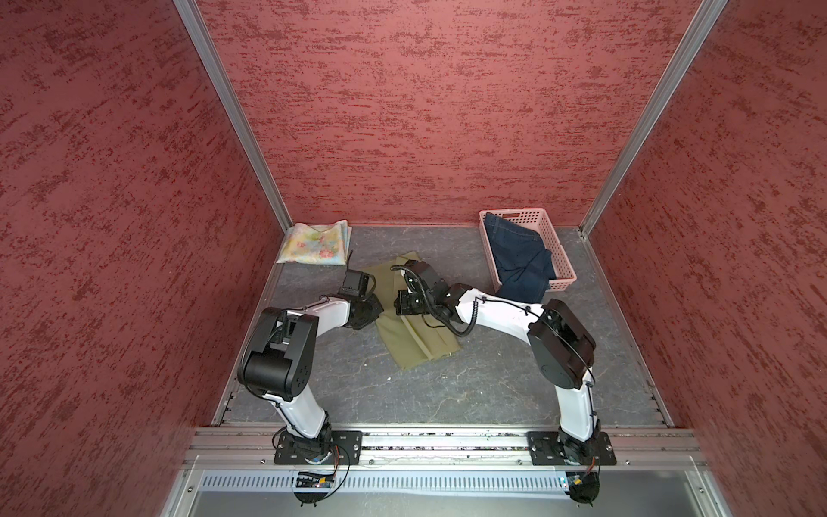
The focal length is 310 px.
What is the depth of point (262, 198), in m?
1.10
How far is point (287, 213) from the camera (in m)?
1.23
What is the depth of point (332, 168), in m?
1.07
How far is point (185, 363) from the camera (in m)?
0.73
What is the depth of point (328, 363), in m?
0.89
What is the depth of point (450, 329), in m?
0.65
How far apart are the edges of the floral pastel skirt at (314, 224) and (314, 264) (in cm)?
19.4
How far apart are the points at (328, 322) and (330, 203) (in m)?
0.70
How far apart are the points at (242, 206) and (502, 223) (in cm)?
88.3
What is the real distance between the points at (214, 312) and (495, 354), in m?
0.79
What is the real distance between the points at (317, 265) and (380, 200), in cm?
32.8
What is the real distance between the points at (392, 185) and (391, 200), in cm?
7.6
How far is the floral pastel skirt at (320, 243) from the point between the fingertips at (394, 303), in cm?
42.5
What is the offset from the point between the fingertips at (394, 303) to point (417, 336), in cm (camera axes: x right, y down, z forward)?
6.7, 8.3, -4.6
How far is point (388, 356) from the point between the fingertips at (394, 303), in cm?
15.4
